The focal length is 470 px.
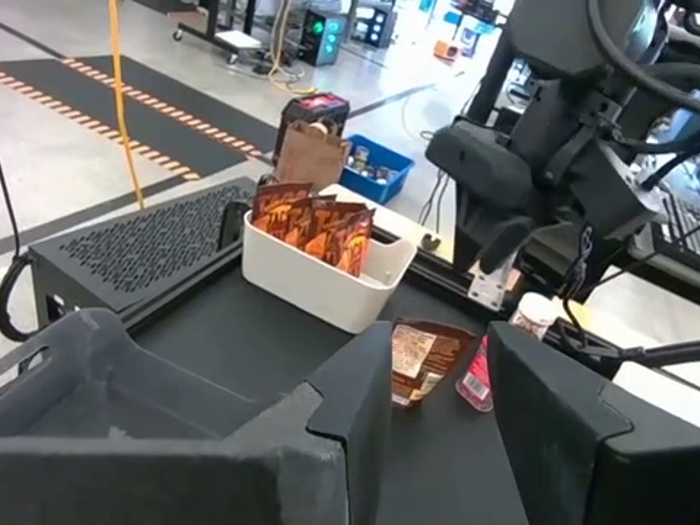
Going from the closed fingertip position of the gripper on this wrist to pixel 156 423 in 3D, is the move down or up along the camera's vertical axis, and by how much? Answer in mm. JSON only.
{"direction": "down", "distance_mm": 116}

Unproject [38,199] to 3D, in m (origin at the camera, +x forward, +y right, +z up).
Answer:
(2.060, -1.276, 0.261)

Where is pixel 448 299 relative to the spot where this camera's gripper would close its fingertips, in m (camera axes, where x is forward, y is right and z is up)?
(0.579, 0.126, -0.035)

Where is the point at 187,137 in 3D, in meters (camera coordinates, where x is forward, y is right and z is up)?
(2.891, -0.952, 0.736)

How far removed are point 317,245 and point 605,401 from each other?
50.8 centimetres

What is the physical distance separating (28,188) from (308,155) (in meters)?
1.23

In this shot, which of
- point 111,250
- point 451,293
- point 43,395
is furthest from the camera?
point 111,250

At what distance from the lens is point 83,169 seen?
2335 mm

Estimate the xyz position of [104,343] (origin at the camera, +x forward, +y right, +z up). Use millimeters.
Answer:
(399, -197, -66)

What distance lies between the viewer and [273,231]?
56.9cm

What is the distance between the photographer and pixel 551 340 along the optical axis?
65.2 centimetres

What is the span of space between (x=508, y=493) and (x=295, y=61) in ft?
16.85

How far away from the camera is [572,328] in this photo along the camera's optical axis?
67.1 centimetres

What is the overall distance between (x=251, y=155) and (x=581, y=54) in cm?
286.7

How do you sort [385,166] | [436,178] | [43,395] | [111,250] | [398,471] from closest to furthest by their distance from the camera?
[43,395], [398,471], [111,250], [385,166], [436,178]

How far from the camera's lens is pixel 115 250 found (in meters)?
1.00

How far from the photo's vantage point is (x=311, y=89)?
14.497 feet

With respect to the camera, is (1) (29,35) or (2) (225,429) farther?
(1) (29,35)

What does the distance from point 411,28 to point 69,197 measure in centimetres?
450.4

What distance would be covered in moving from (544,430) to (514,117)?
3.393ft

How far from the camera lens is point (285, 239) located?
56.9cm

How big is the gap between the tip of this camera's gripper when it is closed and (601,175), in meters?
0.25

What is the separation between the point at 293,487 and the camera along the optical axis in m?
0.04

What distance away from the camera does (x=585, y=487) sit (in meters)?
0.06

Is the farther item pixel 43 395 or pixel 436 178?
pixel 436 178

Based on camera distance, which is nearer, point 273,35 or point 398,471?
point 398,471

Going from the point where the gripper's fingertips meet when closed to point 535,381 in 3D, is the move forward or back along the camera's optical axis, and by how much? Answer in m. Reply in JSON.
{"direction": "back", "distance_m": 0.035}
